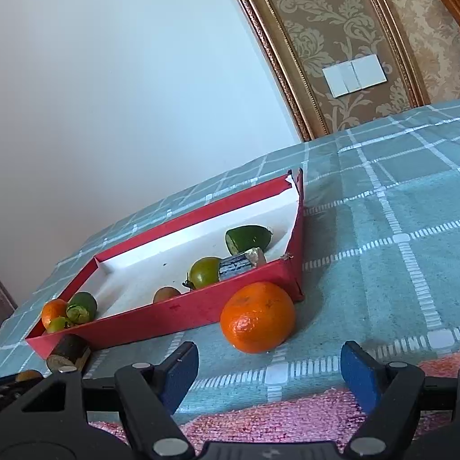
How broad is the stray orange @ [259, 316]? Approximately 4.4 centimetres.
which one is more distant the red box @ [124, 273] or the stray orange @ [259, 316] The red box is the more distant one.
